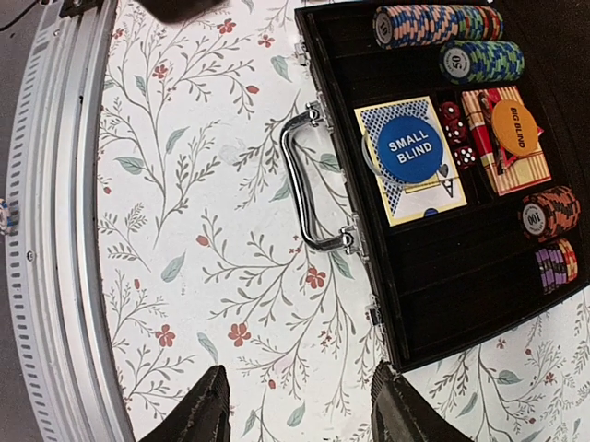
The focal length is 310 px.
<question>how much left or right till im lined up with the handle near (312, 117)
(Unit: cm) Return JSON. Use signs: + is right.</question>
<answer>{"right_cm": 1.1}</answer>
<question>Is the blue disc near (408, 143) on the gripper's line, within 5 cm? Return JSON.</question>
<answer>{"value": false}</answer>
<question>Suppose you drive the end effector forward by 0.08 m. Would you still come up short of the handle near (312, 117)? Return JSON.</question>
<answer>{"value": true}</answer>
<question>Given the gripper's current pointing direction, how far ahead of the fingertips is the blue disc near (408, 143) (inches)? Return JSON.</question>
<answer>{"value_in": 5.6}</answer>
